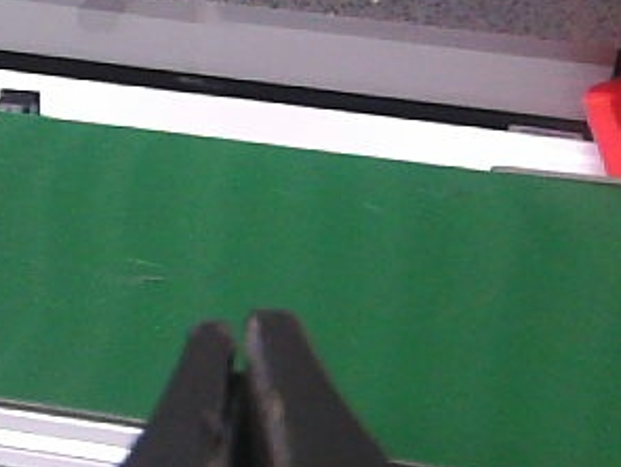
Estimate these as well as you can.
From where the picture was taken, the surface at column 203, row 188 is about 356 mm away.
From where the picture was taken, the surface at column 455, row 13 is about 520 mm away.
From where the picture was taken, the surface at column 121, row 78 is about 579 mm away.
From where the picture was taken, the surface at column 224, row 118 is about 548 mm away.
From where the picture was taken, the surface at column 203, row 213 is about 342 mm away.
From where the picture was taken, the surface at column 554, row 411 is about 283 mm away.
